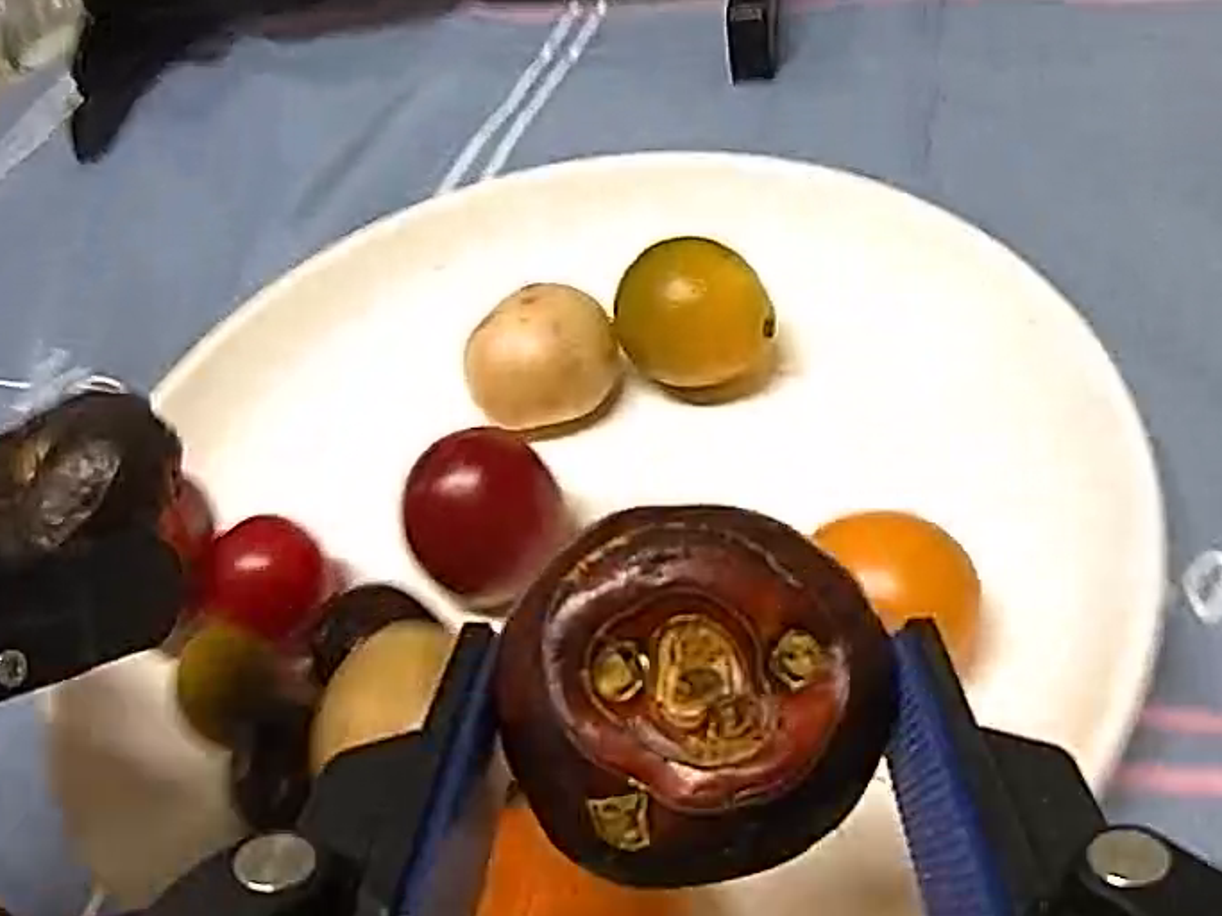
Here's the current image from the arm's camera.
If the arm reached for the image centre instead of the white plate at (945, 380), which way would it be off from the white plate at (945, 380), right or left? left
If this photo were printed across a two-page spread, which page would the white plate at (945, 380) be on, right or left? right
